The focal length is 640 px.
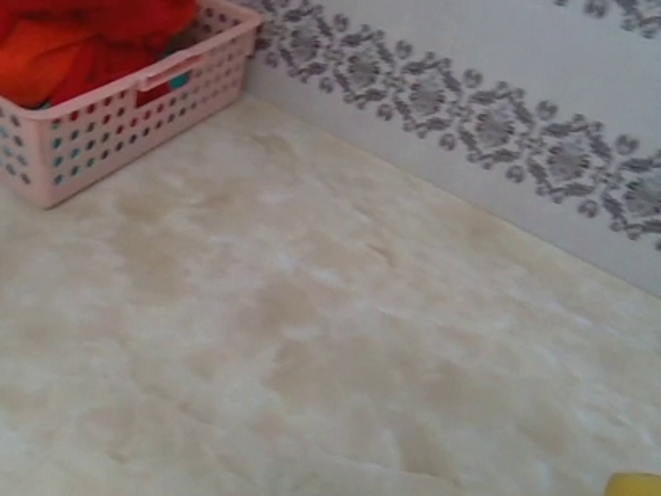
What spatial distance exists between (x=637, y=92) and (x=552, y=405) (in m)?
0.218

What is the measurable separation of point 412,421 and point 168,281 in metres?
0.174

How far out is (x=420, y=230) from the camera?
504 millimetres

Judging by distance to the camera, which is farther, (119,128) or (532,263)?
(532,263)

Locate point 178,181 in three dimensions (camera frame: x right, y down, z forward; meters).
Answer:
(-0.117, -0.051, 0.489)

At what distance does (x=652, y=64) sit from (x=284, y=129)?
0.289 metres

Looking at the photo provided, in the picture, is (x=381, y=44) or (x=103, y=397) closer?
(x=103, y=397)

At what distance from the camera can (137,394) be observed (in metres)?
0.340

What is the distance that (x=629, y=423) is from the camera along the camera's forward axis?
0.400m

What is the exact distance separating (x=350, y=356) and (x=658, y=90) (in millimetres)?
270

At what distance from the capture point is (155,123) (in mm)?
492

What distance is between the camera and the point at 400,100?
54.0cm

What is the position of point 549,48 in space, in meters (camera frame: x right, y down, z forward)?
(0.152, -0.140, 0.463)

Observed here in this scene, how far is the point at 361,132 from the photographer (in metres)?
0.574

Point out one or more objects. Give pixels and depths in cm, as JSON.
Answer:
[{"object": "pink basket", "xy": [70, 129], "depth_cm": 40.7}]

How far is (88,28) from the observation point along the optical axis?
1.464 ft

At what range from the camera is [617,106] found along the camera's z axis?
0.458 meters

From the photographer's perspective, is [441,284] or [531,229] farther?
[531,229]
